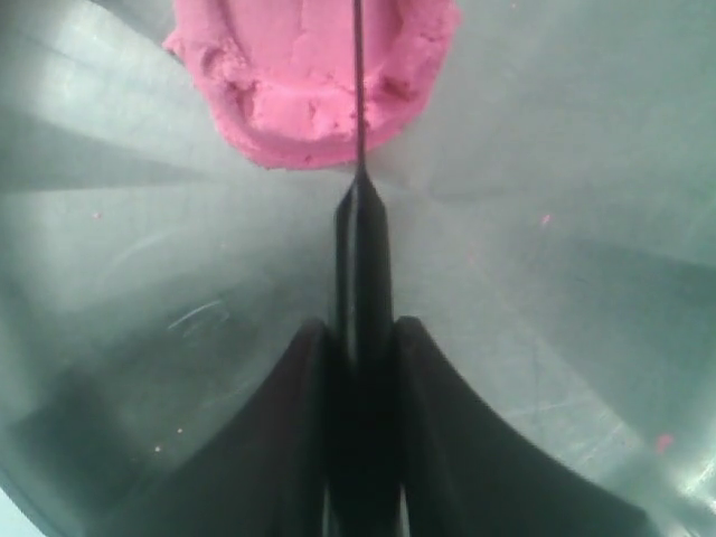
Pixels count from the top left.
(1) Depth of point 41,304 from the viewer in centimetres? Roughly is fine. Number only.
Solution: 15
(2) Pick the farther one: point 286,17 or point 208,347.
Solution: point 208,347
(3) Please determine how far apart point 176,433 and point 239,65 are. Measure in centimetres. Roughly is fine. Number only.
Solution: 10
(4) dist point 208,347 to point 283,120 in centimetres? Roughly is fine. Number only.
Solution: 7
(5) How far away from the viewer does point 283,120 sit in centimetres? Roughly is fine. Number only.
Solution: 11
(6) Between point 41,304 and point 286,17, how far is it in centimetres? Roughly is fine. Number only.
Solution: 10
